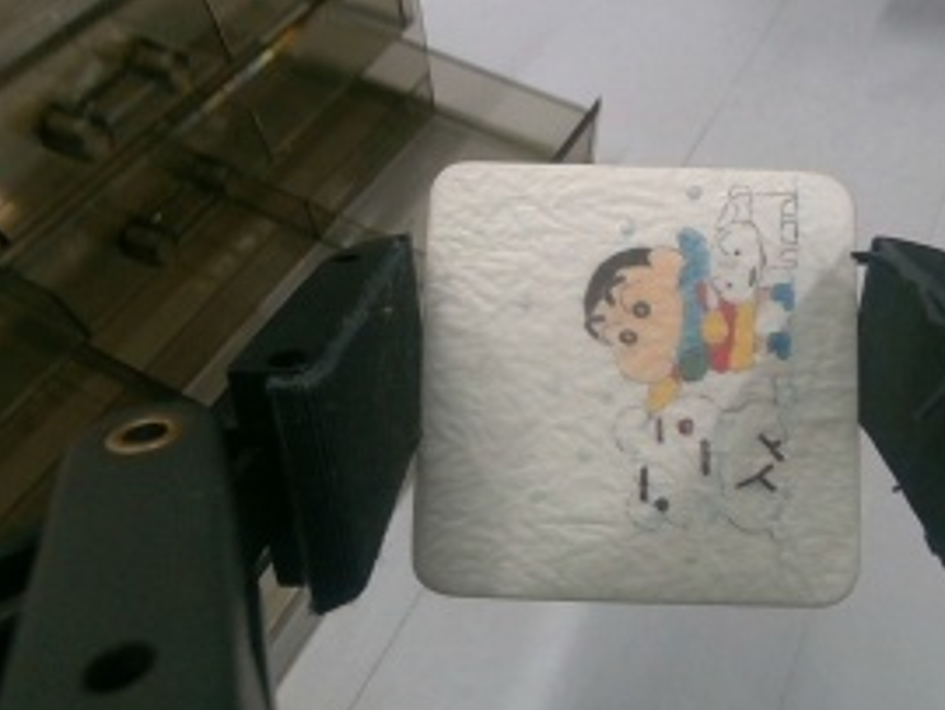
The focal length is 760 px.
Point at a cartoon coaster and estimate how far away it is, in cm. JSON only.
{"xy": [635, 459], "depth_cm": 9.0}
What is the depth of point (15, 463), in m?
0.205
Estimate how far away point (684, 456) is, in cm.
9.0
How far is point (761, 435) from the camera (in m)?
0.090
